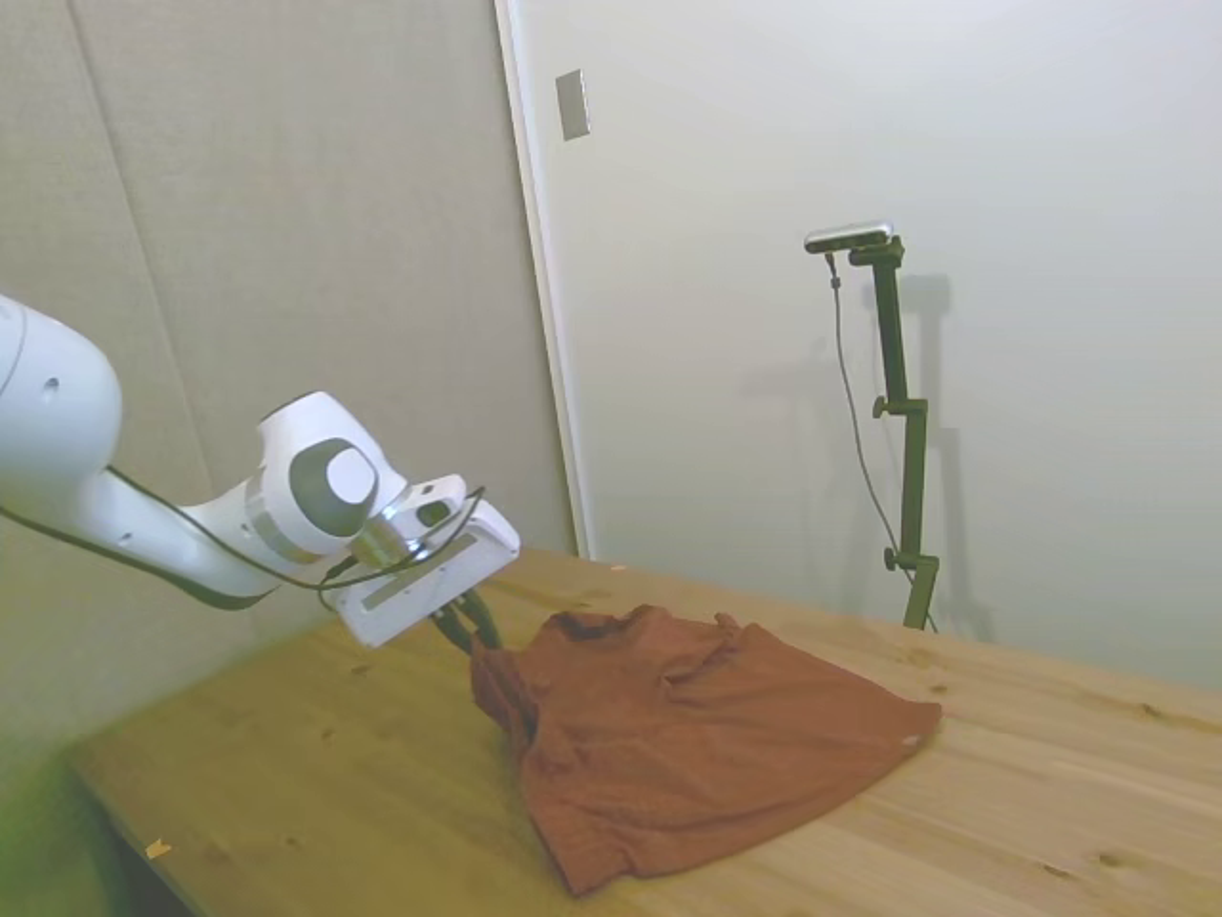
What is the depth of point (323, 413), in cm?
72.8
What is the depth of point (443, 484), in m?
0.790
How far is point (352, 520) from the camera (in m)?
0.666
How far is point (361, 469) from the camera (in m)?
0.701
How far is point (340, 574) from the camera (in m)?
0.796
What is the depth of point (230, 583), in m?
0.664
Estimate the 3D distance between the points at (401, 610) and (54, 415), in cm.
40.2
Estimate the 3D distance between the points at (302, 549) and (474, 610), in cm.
21.7
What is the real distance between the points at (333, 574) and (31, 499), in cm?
31.7
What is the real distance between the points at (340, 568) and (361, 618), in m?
0.057
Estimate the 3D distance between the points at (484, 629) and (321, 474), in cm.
26.7
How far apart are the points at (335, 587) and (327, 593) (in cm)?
1.1
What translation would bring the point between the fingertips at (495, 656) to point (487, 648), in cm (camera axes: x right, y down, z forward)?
-0.6, -1.3, -1.6
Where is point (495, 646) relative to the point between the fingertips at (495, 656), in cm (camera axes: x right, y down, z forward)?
0.2, -1.5, -1.6
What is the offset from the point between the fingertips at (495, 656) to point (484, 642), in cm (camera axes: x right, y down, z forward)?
-1.0, -1.9, -1.9
